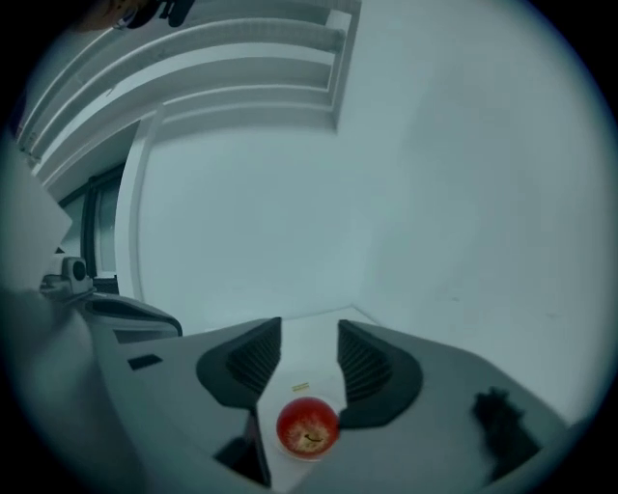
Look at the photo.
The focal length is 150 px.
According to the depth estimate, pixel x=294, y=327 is 48.2 cm from the camera.
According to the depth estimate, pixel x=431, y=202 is 25.1 cm from the camera.
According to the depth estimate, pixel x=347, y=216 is 61.4 cm from the camera.
